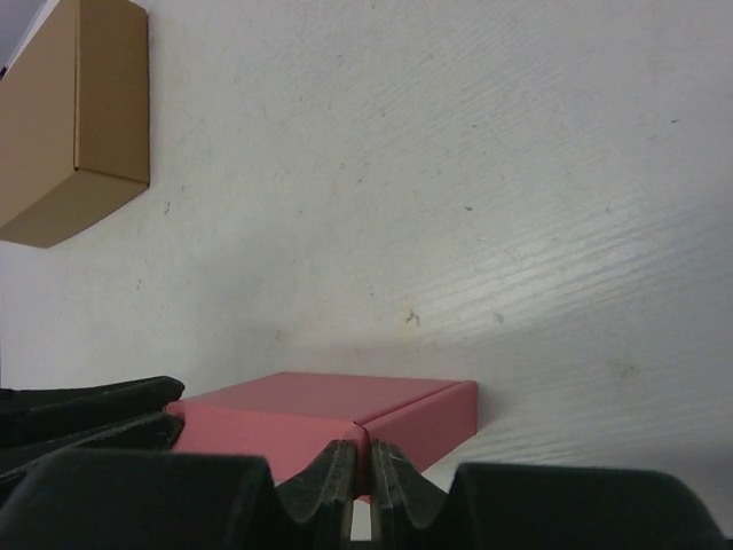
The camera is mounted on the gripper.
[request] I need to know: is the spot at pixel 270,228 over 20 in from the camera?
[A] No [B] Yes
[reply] A
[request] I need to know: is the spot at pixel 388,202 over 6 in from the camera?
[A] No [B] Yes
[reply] B
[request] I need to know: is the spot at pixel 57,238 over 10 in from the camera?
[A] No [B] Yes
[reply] B
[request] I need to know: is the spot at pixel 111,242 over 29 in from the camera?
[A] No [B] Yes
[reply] A
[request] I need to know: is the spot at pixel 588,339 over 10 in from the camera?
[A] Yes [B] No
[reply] B
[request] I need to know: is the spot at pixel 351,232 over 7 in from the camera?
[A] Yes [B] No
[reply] A
